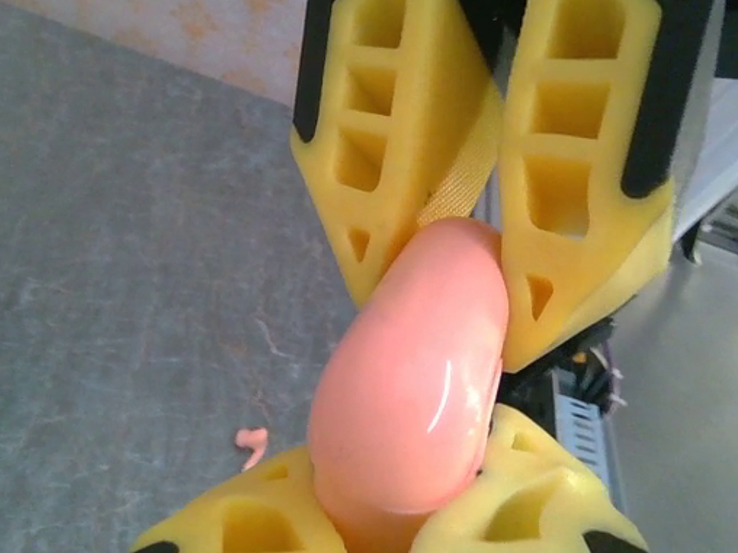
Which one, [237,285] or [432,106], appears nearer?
[432,106]

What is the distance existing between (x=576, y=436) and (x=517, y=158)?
0.473 m

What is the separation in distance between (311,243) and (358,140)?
0.451m

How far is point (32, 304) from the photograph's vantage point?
1.401 ft

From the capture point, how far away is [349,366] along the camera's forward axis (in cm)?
7.1

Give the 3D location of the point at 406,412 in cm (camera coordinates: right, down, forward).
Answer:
(0.4, 1.6, 6.6)

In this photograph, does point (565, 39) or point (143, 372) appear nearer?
point (565, 39)

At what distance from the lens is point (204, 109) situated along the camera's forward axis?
0.631 metres

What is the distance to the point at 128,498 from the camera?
0.365 metres

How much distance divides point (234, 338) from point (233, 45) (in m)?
0.413

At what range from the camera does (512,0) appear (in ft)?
0.399

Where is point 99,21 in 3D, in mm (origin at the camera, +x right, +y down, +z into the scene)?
(-335, -318, 696)

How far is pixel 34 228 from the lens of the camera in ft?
1.534

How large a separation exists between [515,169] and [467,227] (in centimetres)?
1.2

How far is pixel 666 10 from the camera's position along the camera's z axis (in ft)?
0.242

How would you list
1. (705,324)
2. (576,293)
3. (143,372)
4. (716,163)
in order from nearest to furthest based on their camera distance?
(576,293) → (716,163) → (143,372) → (705,324)

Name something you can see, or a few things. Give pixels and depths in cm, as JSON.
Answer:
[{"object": "case", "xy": [410, 357], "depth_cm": 7.0}]

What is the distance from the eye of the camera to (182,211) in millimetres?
529
